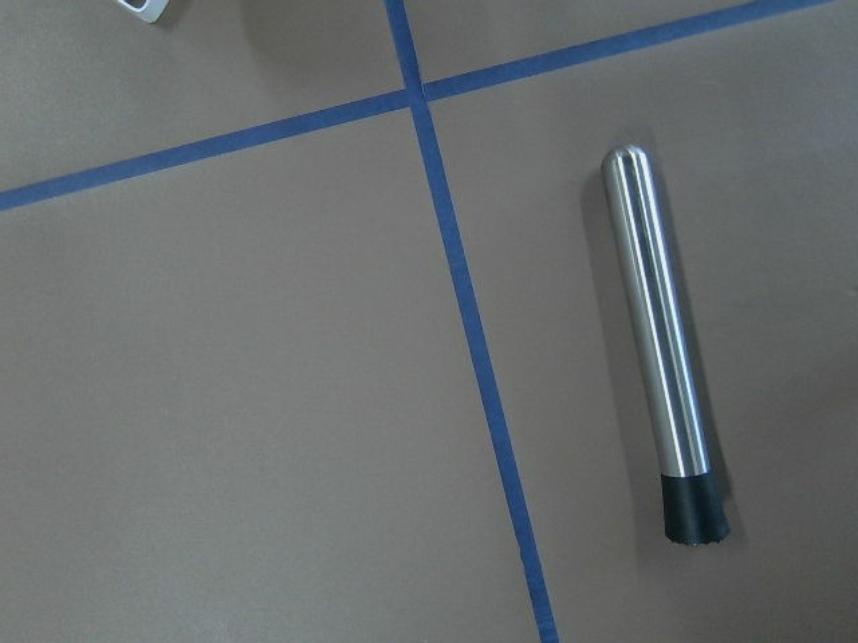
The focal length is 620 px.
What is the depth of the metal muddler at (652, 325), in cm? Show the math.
Real span ≈ 20.9 cm
Edges: (615, 151), (699, 542)
Span in pixels = √((699 − 615)² + (542 − 151)²) = 400 px
Depth = focal length × real span ÷ span in pixels = 620 × 20.9 ÷ 400 = 32.4 cm
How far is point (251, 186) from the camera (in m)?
0.34
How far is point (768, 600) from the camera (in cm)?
34.7
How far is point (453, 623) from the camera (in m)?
0.35
